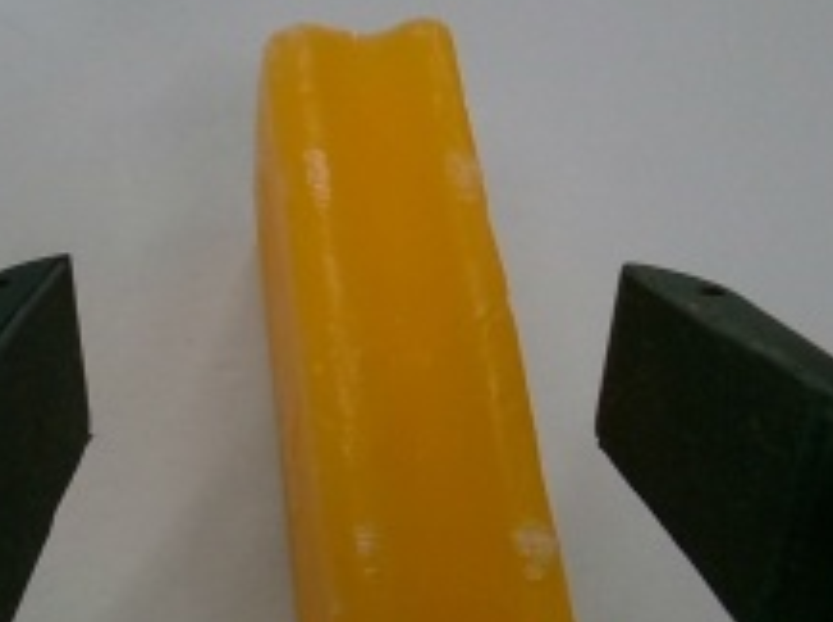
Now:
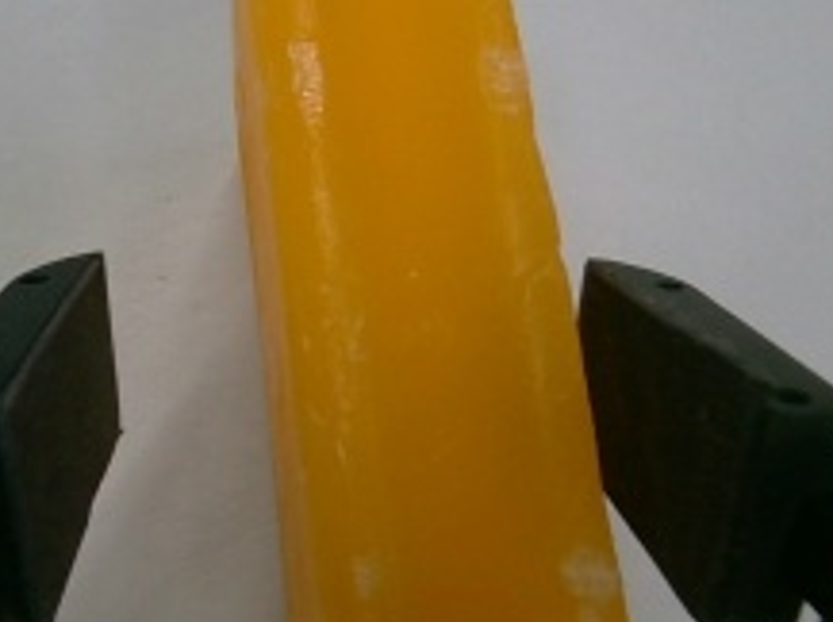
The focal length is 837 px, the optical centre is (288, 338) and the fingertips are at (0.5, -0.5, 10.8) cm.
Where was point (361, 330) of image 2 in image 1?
[360, 358]
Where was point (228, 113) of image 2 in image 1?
[249, 205]
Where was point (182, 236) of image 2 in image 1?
[207, 307]
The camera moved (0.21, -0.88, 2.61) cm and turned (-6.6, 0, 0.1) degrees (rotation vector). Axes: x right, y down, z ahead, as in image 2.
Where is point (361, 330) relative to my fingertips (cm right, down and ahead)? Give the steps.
In image 1: (360, 358)
Lens distortion: small
Corrected for the turn = (360, 358) rotated by (6.6, 0, -0.1) degrees = (360, 261)
Disparity in y = 261 − 330 = -69 px
Pixels from centre = 261 − 338 = -77 px
Depth = (focal length × move down − pixels from centre × move ahead) ÷ disparity = (837 × (-0.88) − (-77) × 2.61) ÷ (-69) = (-736.56 − (-200.97)) ÷ (-69) = -535.59 ÷ (-69) = 7.8 cm
Right of the camera = (x − centre x) × depth ÷ focal length = (361 − 288) × 7.8 ÷ 837 = 0.7 cm
Down from the camera = (y − centre y) × depth ÷ focal length = (330 − 338) × 7.8 ÷ 837 = -0.1 cm
Offset = (right, down, depth) − fingertips = (0.7, -0.1, 7.8) − (0.5, -0.5, 10.8) = (0.2, 0.4, -3.0) cm
Between the fingers? maybe
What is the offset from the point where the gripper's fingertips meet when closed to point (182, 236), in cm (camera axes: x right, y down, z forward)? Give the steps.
In image 1: (207, 307)
Lens distortion: small
Corrected for the turn = (207, 307) rotated by (6.6, 0, -0.1) degrees = (206, 210)
Disparity in y = 210 − 236 = -26 px
Pixels from centre = 210 − 338 = -128 px
Depth = (focal length × move down − pixels from centre × move ahead) ÷ disparity = (837 × (-0.88) − (-128) × 2.61) ÷ (-26) = (-736.56 − (-334.08)) ÷ (-26) = -402.48 ÷ (-26) = 15.5 cm
Right of the camera = (x − centre x) × depth ÷ focal length = (182 − 288) × 15.5 ÷ 837 = -2.0 cm
Down from the camera = (y − centre y) × depth ÷ focal length = (236 − 338) × 15.5 ÷ 837 = -1.9 cm
Offset = (right, down, depth) − fingertips = (-2.0, -1.9, 15.5) − (0.5, -0.5, 10.8) = (-2.5, -1.4, 4.7) cm
Between the fingers? no
